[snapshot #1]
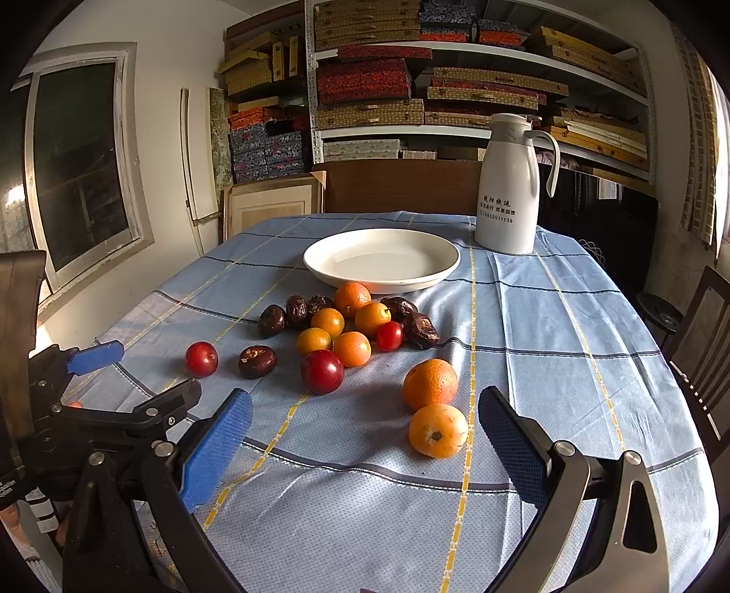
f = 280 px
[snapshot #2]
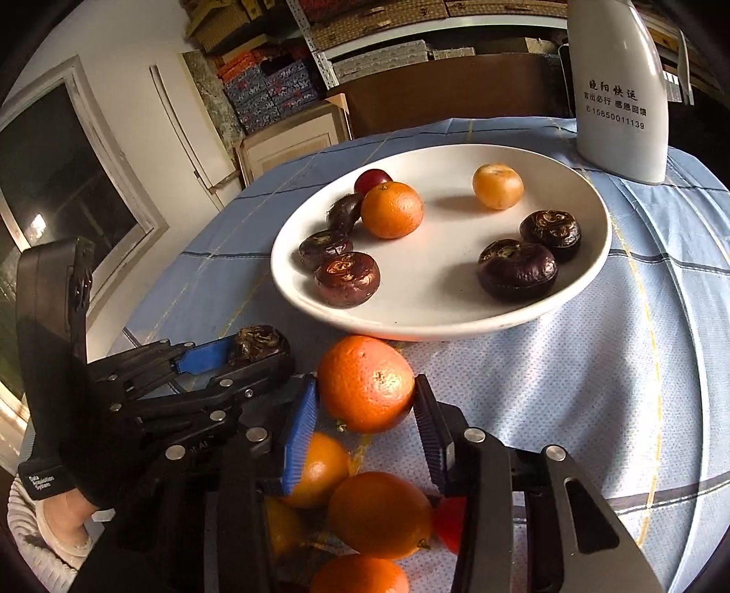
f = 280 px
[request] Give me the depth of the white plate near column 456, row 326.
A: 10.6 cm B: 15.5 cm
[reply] A
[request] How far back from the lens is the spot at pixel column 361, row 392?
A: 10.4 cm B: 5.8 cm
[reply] A
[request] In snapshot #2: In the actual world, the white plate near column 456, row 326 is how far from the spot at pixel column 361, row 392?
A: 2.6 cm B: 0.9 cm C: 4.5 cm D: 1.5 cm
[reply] C
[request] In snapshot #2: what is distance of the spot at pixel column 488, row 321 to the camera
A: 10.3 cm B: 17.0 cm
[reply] A
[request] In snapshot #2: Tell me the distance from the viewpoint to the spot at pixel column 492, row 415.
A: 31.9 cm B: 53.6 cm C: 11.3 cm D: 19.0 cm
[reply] C
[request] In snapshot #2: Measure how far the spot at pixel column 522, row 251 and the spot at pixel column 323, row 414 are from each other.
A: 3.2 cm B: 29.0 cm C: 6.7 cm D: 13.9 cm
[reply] D
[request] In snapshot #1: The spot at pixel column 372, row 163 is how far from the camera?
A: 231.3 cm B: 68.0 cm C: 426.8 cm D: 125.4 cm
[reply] D
